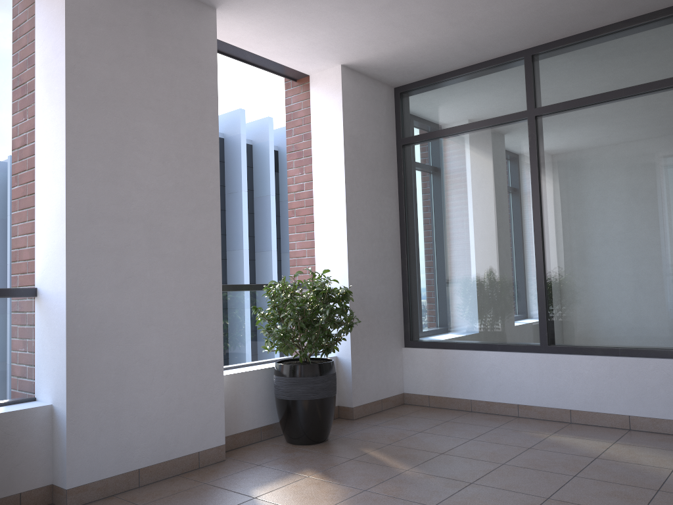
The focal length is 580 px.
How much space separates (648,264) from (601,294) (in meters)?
0.38

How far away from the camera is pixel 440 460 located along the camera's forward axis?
3.48 meters

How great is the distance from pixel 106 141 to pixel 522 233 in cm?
314

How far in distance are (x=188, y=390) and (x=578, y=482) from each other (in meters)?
2.21

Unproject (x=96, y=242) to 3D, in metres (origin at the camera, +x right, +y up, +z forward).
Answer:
(-1.27, 0.05, 3.08)

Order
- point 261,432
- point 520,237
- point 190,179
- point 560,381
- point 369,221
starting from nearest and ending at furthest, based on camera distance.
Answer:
point 190,179 → point 261,432 → point 560,381 → point 520,237 → point 369,221

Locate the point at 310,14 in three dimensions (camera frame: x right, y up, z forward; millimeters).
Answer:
(-176, 1607, 3943)

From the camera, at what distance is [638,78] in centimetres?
414

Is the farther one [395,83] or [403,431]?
[395,83]

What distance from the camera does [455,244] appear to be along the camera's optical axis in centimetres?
501

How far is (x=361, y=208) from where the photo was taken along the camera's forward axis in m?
4.92

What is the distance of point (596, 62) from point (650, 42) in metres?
0.37

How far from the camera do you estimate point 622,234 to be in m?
4.17

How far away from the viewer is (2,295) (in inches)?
118

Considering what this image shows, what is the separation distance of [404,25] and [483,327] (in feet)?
8.02

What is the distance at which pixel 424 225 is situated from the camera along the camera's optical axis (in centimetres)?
521

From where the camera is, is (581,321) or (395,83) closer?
(581,321)

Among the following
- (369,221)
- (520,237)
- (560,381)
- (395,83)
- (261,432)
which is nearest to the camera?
(261,432)

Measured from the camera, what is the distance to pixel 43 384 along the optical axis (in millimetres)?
3064

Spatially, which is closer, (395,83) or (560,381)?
(560,381)

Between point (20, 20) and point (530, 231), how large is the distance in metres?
3.77

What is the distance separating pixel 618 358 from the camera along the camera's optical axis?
162 inches

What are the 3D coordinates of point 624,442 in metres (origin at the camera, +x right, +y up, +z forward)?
(1.85, -1.22, 3.75)
